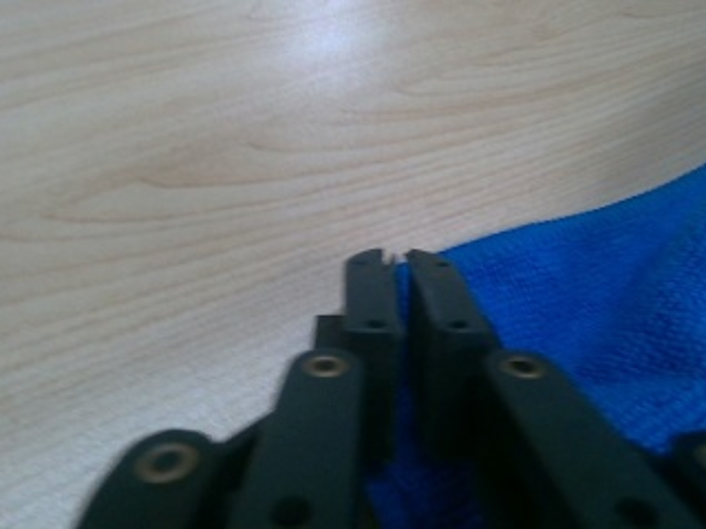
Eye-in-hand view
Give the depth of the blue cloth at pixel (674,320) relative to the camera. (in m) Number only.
0.107
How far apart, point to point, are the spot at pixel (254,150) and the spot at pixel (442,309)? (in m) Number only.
0.078
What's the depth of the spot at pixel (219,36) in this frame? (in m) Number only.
0.153
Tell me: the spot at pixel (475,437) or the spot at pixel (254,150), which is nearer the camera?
spot at pixel (475,437)
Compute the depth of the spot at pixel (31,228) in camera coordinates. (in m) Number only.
0.111
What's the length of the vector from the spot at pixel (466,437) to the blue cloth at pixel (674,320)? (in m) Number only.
0.061
